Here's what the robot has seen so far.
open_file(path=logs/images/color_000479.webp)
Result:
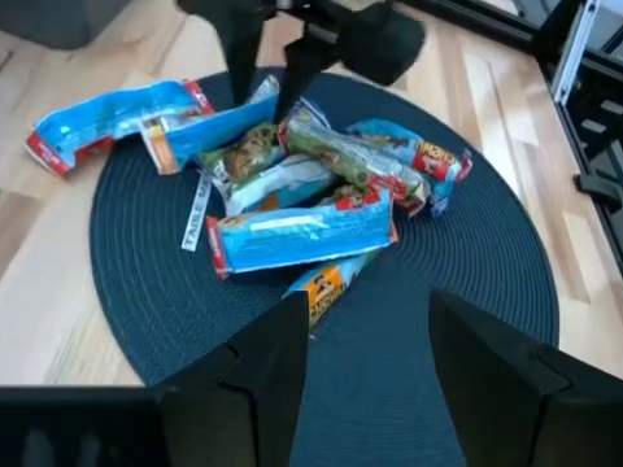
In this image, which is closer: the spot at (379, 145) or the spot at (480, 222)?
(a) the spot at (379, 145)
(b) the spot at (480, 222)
a

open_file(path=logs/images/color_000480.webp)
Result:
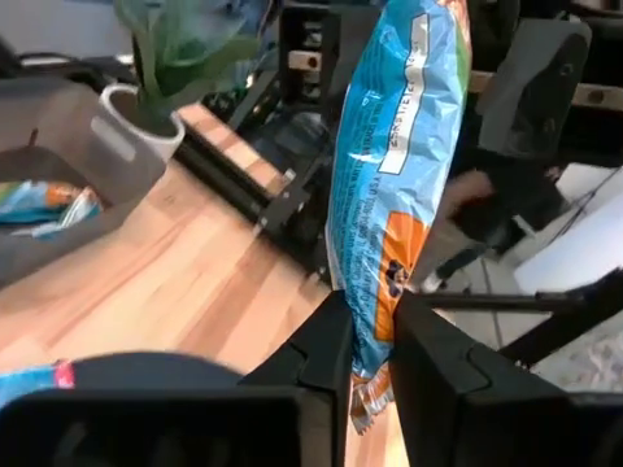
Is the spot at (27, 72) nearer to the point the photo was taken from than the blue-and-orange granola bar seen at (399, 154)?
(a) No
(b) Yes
a

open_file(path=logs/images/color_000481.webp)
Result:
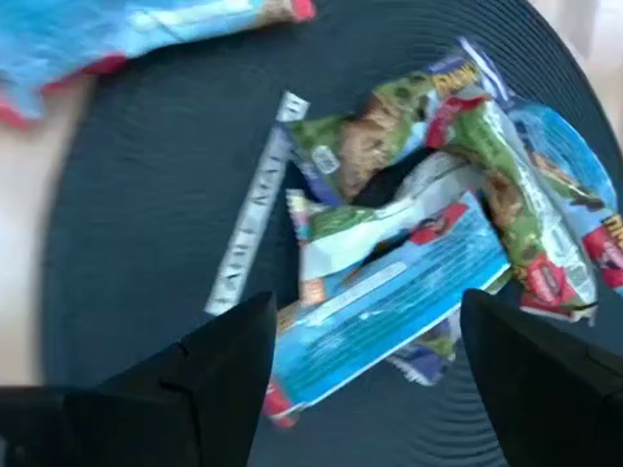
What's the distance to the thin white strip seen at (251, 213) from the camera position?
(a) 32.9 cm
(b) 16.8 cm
b

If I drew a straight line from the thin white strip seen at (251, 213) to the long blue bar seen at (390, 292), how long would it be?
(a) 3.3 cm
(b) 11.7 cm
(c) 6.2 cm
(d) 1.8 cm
c

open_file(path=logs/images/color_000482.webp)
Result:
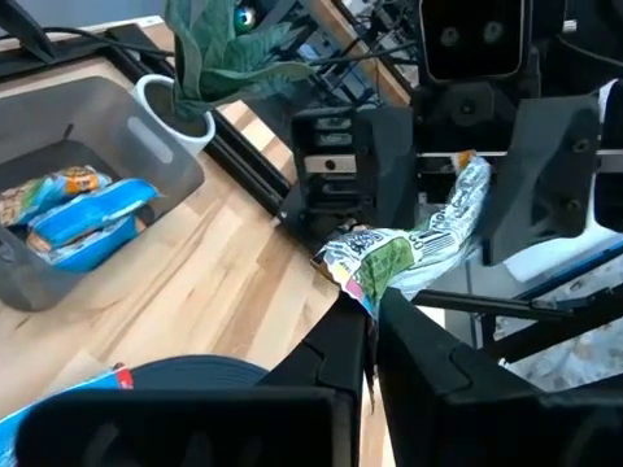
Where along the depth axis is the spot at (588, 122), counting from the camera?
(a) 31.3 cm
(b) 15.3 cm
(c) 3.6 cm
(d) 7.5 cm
b

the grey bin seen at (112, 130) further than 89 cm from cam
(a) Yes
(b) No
b

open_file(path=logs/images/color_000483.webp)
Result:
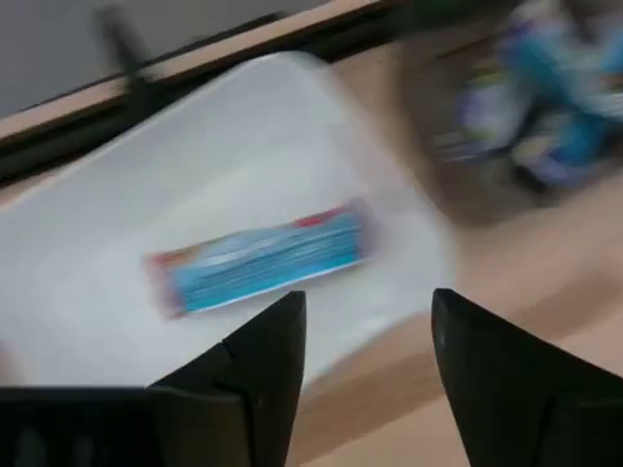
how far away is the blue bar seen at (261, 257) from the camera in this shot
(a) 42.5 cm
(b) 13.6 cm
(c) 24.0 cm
c

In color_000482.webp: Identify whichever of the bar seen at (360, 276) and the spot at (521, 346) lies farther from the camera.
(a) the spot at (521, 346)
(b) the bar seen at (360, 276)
a

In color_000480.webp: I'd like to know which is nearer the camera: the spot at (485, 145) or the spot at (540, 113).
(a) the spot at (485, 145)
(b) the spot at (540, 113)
a

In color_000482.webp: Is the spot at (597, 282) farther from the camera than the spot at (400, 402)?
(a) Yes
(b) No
a

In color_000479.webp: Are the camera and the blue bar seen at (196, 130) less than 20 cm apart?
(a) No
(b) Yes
a

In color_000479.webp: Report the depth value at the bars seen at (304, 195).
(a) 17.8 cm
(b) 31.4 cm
b

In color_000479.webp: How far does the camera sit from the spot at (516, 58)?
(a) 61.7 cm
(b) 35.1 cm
a

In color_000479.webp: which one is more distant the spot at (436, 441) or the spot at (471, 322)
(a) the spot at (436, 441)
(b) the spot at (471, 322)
a

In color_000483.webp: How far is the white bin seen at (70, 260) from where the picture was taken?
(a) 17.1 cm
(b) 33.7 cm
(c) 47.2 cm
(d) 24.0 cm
d

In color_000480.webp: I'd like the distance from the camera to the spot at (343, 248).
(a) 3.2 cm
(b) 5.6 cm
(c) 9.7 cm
c

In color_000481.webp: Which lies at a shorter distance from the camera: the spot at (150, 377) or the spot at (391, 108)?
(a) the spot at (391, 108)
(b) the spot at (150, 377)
b

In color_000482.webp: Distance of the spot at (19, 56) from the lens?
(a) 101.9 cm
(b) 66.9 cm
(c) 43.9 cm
c

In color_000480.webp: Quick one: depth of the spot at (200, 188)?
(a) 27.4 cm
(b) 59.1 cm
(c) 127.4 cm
b

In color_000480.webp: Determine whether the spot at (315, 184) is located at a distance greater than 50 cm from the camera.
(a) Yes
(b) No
a

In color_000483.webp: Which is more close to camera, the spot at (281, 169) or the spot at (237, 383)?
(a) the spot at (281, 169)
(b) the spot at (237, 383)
b

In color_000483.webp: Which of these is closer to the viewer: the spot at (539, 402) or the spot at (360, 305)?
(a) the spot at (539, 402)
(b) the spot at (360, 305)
a

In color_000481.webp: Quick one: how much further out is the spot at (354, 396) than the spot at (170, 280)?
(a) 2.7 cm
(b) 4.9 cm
a

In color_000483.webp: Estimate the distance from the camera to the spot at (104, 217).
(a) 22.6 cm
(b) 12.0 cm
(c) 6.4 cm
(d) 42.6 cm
a

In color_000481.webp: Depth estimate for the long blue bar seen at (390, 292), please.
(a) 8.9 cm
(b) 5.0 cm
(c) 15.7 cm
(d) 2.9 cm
c

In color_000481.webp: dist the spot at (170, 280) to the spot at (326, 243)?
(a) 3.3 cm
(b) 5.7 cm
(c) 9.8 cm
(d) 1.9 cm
b

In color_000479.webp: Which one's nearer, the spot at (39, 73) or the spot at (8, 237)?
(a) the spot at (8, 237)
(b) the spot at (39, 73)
a

